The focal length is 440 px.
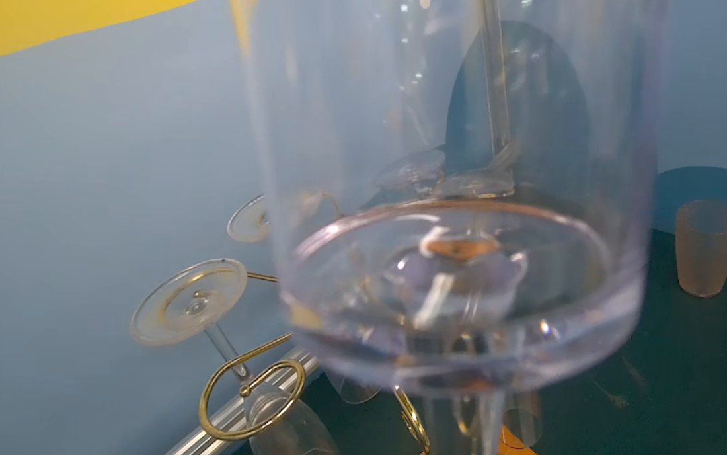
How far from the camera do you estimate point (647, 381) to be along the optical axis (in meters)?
0.48

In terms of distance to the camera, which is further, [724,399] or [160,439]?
[160,439]

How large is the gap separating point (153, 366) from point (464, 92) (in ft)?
1.79

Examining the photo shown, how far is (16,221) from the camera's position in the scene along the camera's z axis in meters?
0.46

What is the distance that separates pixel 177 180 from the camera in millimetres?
521

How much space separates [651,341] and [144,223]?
0.61 m

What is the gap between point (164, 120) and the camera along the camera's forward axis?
49.7 cm

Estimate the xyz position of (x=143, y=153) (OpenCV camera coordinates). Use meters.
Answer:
(-0.209, -0.069, 0.497)

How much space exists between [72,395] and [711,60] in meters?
0.85

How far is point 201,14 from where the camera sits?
488 millimetres

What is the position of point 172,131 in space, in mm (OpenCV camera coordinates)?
(-187, -92, 504)

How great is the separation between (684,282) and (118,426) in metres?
0.73

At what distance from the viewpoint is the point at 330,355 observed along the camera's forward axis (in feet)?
0.29

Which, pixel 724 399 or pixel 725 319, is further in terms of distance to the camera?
pixel 725 319

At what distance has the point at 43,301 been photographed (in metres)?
0.49

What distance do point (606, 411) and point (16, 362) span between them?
59.9 centimetres

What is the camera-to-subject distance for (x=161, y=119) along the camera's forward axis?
49.7 cm

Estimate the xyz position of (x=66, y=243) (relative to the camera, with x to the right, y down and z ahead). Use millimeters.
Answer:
(-266, 13, 483)

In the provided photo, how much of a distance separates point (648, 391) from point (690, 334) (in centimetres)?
10.6

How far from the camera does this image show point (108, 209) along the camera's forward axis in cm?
49.3
